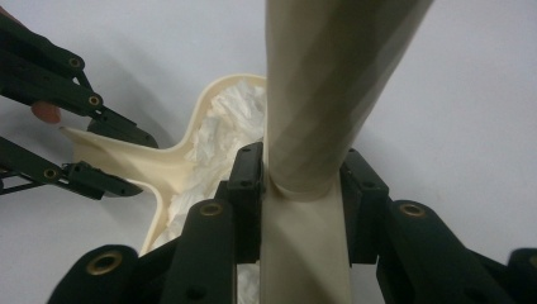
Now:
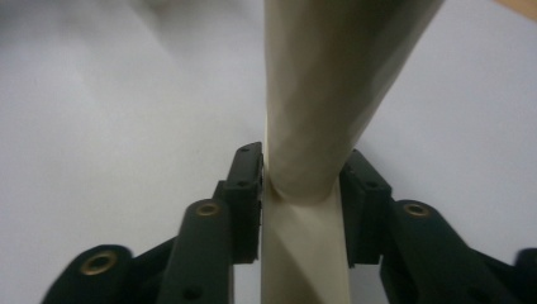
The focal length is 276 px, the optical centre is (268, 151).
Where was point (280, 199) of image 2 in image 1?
moved
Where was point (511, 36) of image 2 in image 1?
out of view
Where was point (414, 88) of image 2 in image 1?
[517, 112]
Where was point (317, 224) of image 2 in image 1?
moved
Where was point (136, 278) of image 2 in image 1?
on the gripper
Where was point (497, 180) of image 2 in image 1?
out of view
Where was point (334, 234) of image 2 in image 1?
moved
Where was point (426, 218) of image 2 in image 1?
on the gripper
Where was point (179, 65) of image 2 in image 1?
hidden
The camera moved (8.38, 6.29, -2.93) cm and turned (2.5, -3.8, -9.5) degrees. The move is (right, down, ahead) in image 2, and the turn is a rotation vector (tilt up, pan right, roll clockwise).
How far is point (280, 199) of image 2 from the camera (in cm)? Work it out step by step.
Same point in image 1: it moved, so can't triangulate
Estimated depth ≈ 8.7 cm
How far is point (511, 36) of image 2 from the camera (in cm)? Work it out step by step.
Same point in image 1: out of view, so can't triangulate
Estimated depth ≈ 24.6 cm
